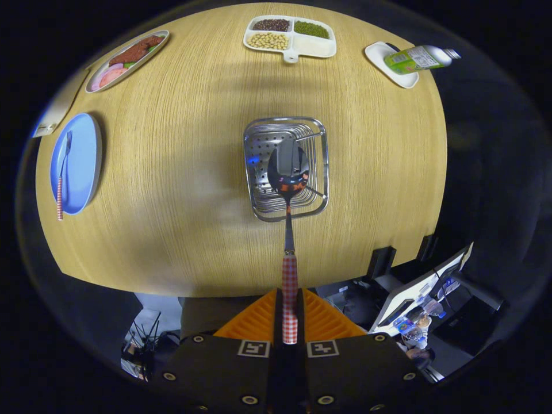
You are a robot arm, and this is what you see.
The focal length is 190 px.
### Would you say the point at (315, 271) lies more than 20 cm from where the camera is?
yes

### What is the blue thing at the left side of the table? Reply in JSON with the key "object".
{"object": "blue plate"}

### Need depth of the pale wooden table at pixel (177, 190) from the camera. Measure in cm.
23.8 cm

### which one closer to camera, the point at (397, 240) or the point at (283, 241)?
the point at (283, 241)

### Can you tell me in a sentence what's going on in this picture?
A gripper with orange fingers holds a utensil with a red-and-white checked handle over a metal basket on a wooden table, with plates and dishes of food set around it.

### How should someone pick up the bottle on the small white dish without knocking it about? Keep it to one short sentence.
Grip it gently around its middle and lift it clear of the dish.

